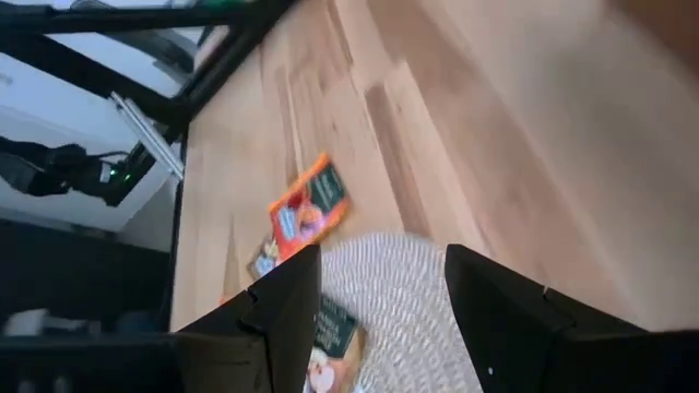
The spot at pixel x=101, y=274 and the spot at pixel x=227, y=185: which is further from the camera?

spot at pixel x=101, y=274

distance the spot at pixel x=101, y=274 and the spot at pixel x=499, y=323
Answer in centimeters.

203.9

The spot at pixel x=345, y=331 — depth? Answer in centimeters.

21.5

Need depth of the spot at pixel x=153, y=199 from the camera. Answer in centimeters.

302.3

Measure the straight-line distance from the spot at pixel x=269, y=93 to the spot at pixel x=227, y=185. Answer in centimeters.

11.7

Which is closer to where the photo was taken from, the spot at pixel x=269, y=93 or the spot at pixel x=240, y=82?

spot at pixel x=269, y=93

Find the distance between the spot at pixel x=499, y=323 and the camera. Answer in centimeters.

7.4

